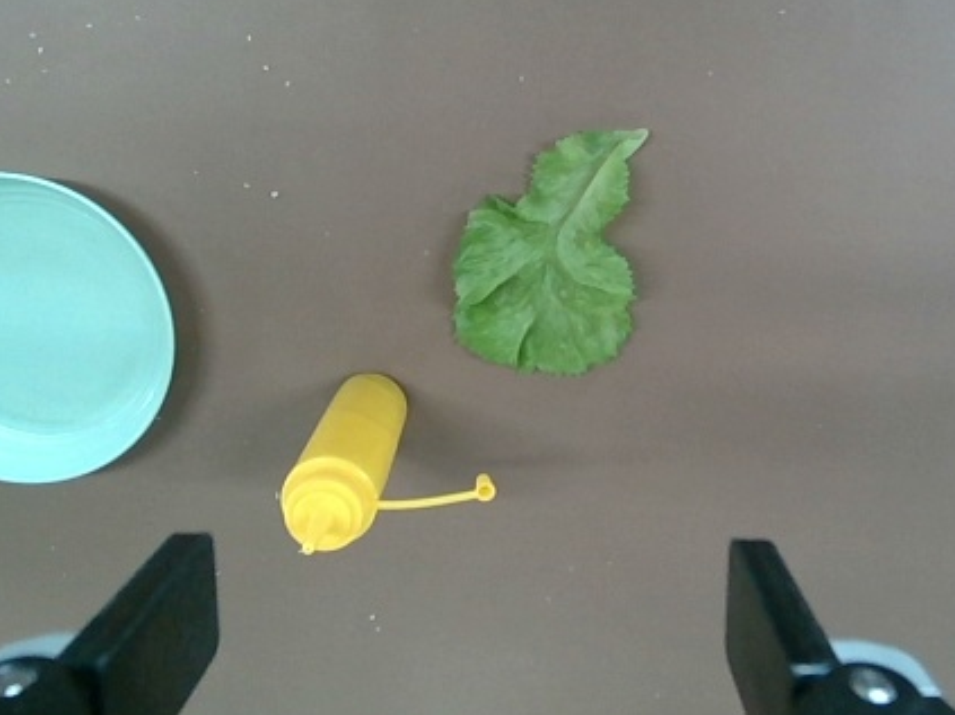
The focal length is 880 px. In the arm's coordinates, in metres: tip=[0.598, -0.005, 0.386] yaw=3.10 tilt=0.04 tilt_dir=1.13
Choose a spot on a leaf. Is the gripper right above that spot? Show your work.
Leaf: pixel (545, 289)
Where the gripper would land: (524, 248)
Error right in the image: about 0.012 m
Error up in the image: about -0.027 m
Image right, in the arm's axes = (cos(yaw), sin(yaw)) = (cos(3.10), sin(3.10)) = (-0.999, 0.042)
Image up, in the arm's axes = (-sin(yaw), cos(yaw)) = (-0.042, -0.999)
Move = error right * image right + error up * image up = 0.012 * (-0.999, 0.042) + (-0.027) * (-0.042, -0.999) = (-0.011, 0.027) m
Goal = tip + move = (0.598, -0.005) + (-0.011, 0.027) = (0.587, 0.022) m
Length of the move = sqrt((-0.011)^2 + 0.027^2) = 0.029 m
Lined up (within 0.02 m)? 0.029 >= 0.02, so no
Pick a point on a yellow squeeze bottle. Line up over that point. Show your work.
Yellow squeeze bottle: pixel (335, 486)
Where the gripper would land: (524, 248)
Error right in the image: about -0.090 m
Error up in the image: about -0.095 m
Image right, in the arm's axes = (cos(yaw), sin(yaw)) = (cos(3.10), sin(3.10)) = (-0.999, 0.042)
Image up, in the arm's axes = (-sin(yaw), cos(yaw)) = (-0.042, -0.999)
Move = error right * image right + error up * image up = -0.090 * (-0.999, 0.042) + (-0.095) * (-0.042, -0.999) = (0.094, 0.091) m
Goal = tip + move = (0.598, -0.005) + (0.094, 0.091) = (0.692, 0.086) m
Length of the move = sqrt(0.094^2 + 0.091^2) = 0.131 m
Lined up before the move (within 0.02 m)? 0.131 >= 0.02, so no
